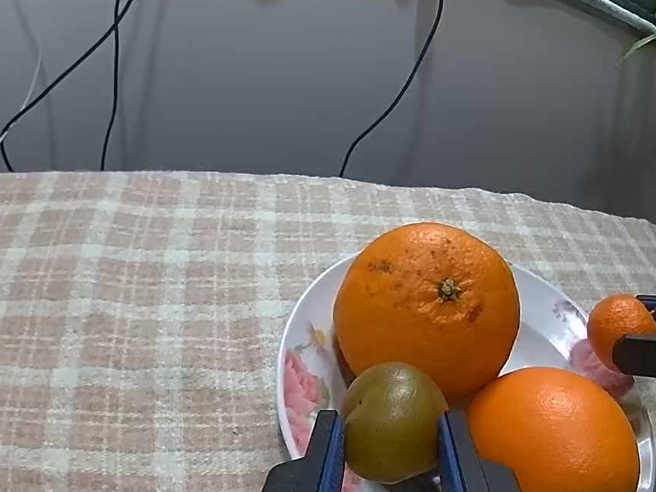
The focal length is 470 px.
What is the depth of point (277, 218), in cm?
27.8
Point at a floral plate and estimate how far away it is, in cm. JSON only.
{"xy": [297, 360], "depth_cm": 17.8}
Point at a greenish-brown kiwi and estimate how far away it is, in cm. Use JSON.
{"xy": [391, 423], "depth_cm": 11.8}
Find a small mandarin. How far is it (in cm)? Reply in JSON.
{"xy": [622, 325], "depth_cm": 19.4}
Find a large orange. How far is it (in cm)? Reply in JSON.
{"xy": [427, 308], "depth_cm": 16.6}
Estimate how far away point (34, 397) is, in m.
0.15
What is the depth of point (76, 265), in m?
0.20
